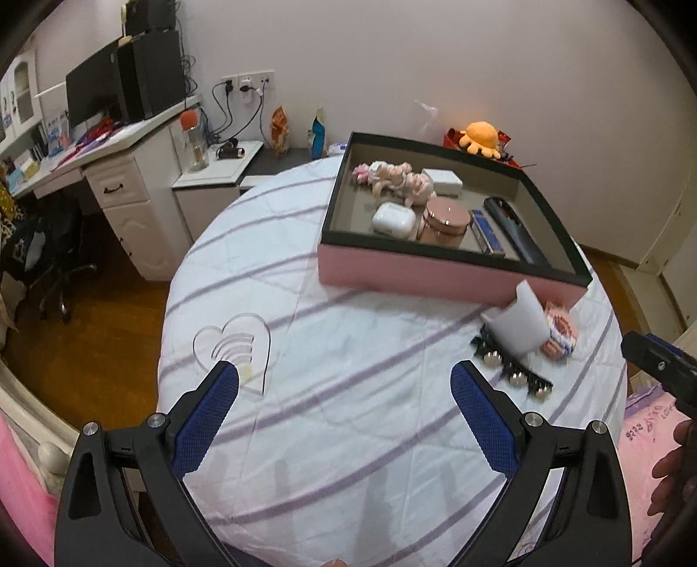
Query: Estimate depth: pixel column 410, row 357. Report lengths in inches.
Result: 7.8
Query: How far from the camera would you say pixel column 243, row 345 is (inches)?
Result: 7.6
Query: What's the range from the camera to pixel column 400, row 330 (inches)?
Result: 8.4
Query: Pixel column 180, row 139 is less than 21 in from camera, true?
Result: No
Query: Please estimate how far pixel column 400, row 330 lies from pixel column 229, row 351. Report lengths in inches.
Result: 5.4
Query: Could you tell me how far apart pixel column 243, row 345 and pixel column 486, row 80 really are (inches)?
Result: 51.7
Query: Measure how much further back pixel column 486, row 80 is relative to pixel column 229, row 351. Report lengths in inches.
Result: 23.2
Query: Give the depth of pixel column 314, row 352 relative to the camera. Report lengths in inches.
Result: 7.7
